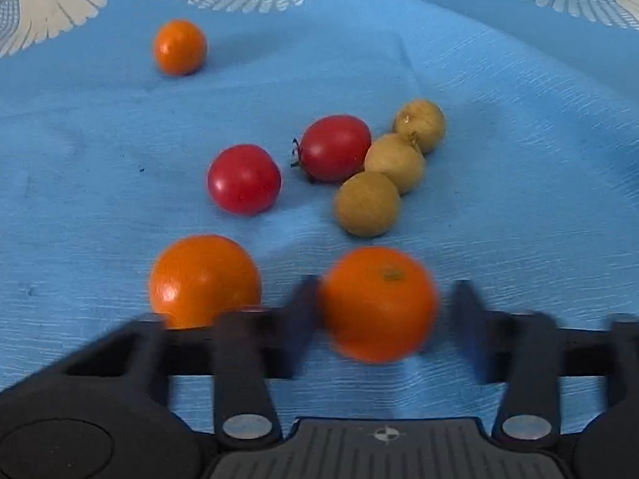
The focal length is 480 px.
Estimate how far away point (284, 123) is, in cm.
23.6
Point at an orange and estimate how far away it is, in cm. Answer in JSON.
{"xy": [378, 295], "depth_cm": 12.2}
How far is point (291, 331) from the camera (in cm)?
9.6
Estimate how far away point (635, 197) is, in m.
0.197
